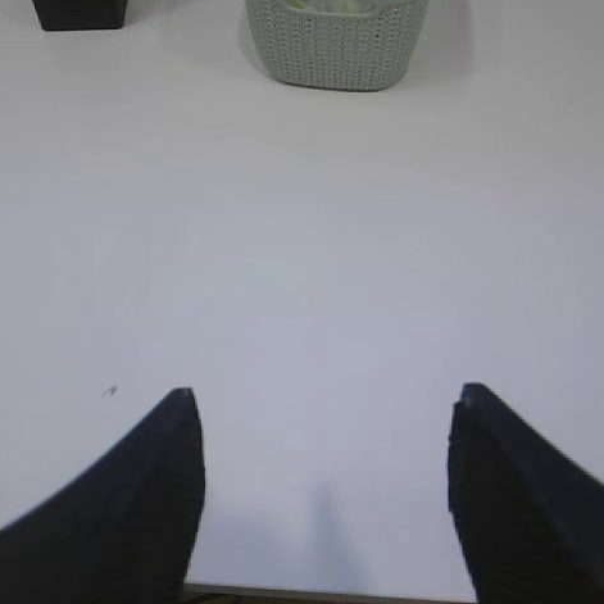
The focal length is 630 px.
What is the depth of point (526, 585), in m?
0.082
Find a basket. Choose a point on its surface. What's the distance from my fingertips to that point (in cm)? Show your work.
Where the fingertips would meet: pixel (323, 404), depth ≈ 12.1 cm
Basket: pixel (308, 49), depth ≈ 50.3 cm
Forward = object depth − fingertip depth = 50.3 − 12.1 = 38.2 cm
Right of the fingertips ≈ -1.5 cm
Down from the fingertips ≈ -20.3 cm
Straight-line distance = √(forward² + right² + down²) = √(38.2² + (-1.5)² + (-20.3)²) = 43.3 cm
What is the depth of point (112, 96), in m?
0.529
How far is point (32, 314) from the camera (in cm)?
39.1
